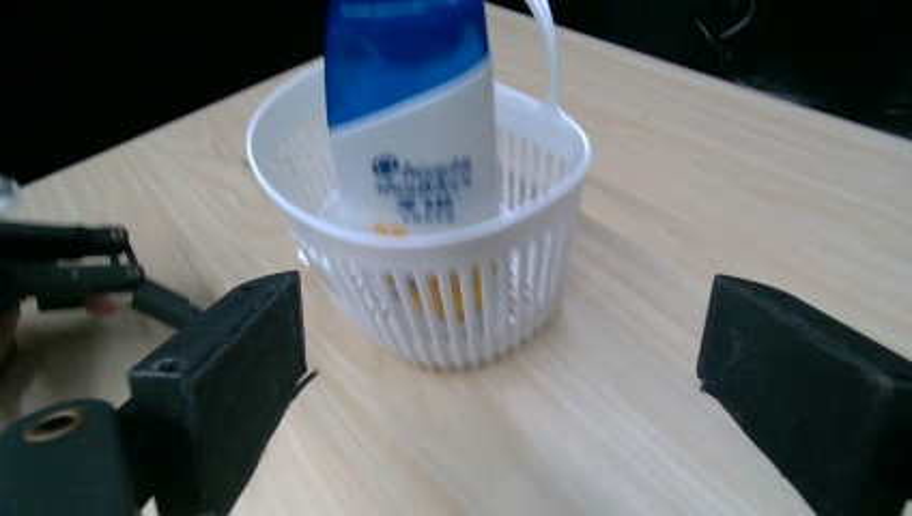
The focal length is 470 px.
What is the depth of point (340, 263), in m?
0.180
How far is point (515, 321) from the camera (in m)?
0.215
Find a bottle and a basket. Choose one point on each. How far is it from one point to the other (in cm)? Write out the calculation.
Bottle: at (409, 80), depth ≈ 15.4 cm
Basket: at (450, 293), depth ≈ 18.3 cm
Difference in the image plane ≈ 7.4 cm
Depth difference = 18.3 - 15.4 = 2.9 cm
Total distance = sqrt(difference in the image plane^2 + depth difference^2) = sqrt(7.4^2 + 2.9^2) = 7.9 cm
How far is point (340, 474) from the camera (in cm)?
20.9
